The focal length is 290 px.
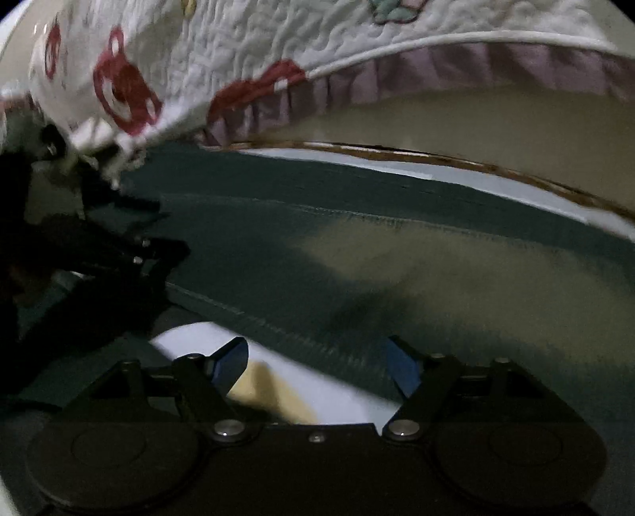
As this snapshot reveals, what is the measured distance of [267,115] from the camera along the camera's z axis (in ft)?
1.087

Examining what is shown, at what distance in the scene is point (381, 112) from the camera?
27.5 cm

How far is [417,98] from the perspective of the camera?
245 millimetres

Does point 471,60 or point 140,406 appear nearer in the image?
point 140,406

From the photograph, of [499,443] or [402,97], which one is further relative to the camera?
[402,97]

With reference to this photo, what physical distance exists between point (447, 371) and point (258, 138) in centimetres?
36.5

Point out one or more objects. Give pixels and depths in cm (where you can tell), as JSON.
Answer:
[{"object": "quilt", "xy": [238, 47]}, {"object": "cream panel", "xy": [476, 119], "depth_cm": 23.3}, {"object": "gathered lilac frill", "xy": [476, 67], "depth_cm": 19.0}]

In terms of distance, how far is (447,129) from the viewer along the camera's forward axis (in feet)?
0.845

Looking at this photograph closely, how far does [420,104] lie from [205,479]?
314 millimetres

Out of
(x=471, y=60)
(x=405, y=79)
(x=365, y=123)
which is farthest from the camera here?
(x=365, y=123)

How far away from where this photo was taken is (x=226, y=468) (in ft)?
0.149

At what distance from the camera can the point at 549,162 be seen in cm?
22.1

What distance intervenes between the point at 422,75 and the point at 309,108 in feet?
0.435

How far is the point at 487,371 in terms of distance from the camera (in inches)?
3.25

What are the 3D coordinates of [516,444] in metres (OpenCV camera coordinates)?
(0.042, 0.035, 0.044)

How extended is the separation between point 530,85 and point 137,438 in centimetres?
32.6

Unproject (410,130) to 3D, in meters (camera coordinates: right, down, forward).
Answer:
(0.100, -0.150, 0.279)

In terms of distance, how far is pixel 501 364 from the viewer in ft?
0.280
